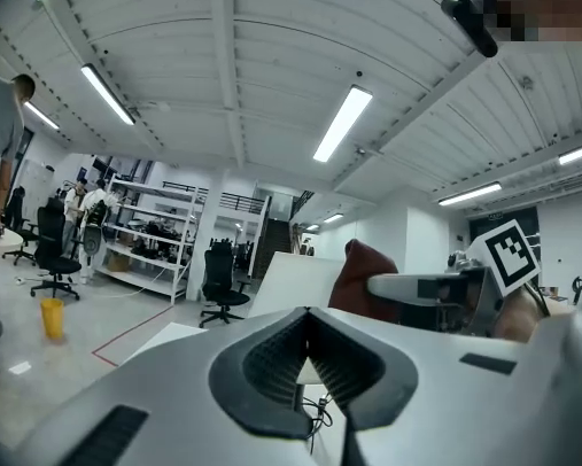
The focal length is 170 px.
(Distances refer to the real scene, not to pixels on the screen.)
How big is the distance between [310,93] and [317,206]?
10.819ft

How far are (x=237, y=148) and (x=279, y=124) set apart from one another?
2.809 ft

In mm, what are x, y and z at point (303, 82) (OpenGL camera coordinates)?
(110, 1597, -1462)

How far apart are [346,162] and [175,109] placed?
9.542ft

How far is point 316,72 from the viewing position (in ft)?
4.349

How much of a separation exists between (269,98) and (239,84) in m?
0.389

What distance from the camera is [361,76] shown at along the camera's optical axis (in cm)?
123.9

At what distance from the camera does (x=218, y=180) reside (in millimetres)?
3215

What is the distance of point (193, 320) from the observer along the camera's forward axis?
2092 millimetres

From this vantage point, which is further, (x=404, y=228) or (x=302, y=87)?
(x=404, y=228)

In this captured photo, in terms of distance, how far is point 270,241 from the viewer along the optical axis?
5.767 metres

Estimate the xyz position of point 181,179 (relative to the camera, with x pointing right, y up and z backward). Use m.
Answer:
(-3.793, 1.802, -5.351)

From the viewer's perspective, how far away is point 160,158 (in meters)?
3.178

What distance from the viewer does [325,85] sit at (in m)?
1.453

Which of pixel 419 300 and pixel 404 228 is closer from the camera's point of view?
pixel 419 300

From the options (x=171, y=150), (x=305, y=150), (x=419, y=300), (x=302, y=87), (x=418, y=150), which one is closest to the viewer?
(x=419, y=300)

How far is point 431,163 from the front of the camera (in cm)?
213.8

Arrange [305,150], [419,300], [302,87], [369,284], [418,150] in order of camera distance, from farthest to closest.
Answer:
[305,150]
[418,150]
[302,87]
[369,284]
[419,300]

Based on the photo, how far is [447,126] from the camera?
1406mm

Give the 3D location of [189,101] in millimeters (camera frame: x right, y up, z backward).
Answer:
(-1435, 1794, -1862)

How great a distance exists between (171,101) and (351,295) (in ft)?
10.235

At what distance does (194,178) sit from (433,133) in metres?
6.409

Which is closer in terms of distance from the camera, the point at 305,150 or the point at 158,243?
the point at 305,150
